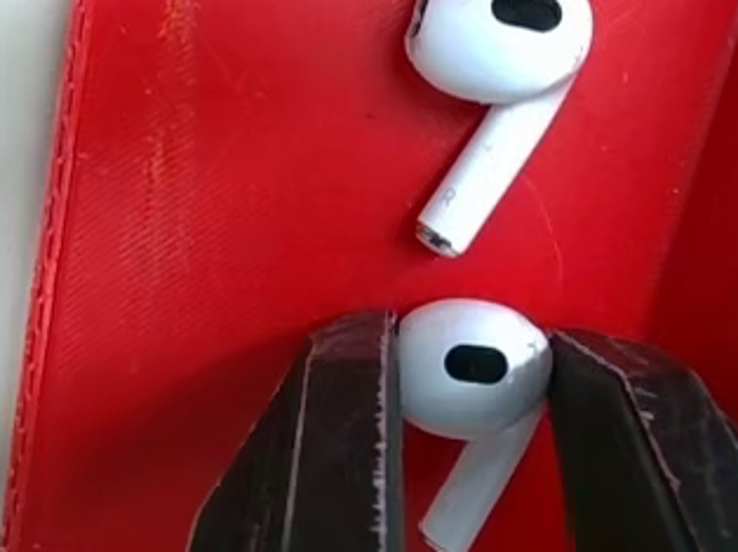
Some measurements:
[request] How much greater is the camera distance to the spot at (506,461) than to the spot at (668,433)? Tell me briefly.
[reply] by 1.1 in
[request] If you measured straight from the spot at (506,461) to the spot at (55,409) with a ruler, what would you get? Tell me briefly.
[reply] About 2.0 in.
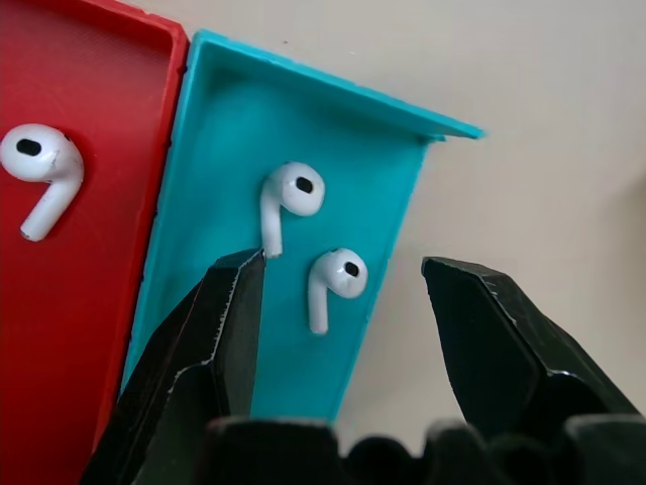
[request] If you measured straight from the spot at (111,245) to the spot at (336,43) with a ruler, what would you get? Tell me briefly.
[reply] About 3.5 in.
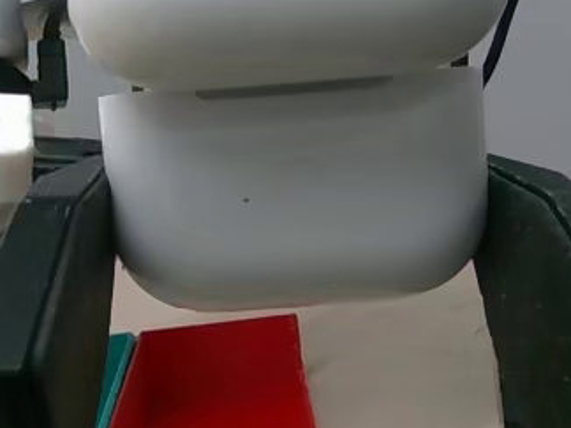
[request] If you measured straight from the spot at (363,259) to the spot at (81,196) with a ruler, what would you get? Tell me briefly.
[reply] About 1.4 in.
